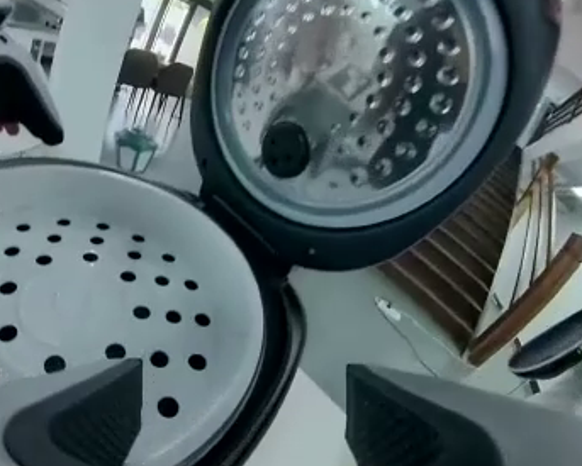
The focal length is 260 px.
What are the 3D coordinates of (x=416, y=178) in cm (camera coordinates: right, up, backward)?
(7.6, 3.2, -14.9)

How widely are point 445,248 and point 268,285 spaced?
9.018ft

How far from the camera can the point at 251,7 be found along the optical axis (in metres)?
0.185

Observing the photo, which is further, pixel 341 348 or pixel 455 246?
pixel 455 246

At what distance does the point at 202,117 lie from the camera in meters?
0.232

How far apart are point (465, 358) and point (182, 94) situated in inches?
157.53

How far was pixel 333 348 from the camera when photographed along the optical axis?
1256 mm

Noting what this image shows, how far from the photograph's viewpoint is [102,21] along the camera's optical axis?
0.645 metres

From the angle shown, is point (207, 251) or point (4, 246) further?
point (207, 251)

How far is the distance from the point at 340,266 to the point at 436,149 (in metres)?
0.095

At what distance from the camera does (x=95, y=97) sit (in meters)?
0.802

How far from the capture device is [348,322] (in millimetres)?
1476

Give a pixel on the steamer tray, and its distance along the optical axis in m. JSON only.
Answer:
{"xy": [46, 295], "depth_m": 0.101}

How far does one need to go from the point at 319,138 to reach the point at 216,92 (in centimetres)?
12.0

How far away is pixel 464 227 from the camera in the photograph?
8.714 ft

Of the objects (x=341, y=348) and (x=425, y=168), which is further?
(x=341, y=348)

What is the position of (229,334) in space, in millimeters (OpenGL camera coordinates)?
(-37, -64, -149)

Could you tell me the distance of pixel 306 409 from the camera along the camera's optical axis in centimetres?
32.4
